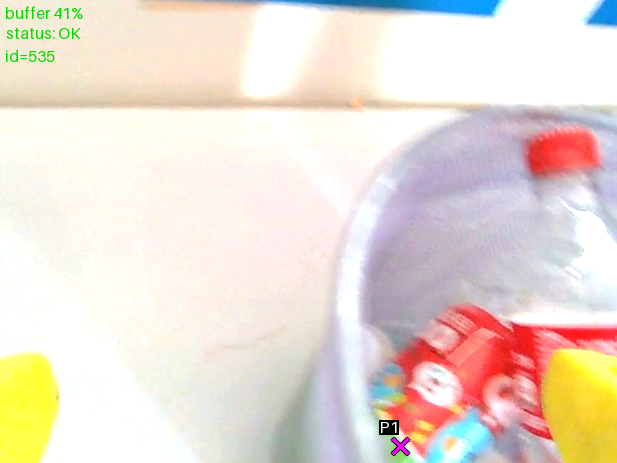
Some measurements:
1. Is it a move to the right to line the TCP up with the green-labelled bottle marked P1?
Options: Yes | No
Yes
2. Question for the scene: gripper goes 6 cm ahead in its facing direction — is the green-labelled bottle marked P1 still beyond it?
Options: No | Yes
Yes
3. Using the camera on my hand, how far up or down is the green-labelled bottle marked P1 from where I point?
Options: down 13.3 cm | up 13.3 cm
down 13.3 cm
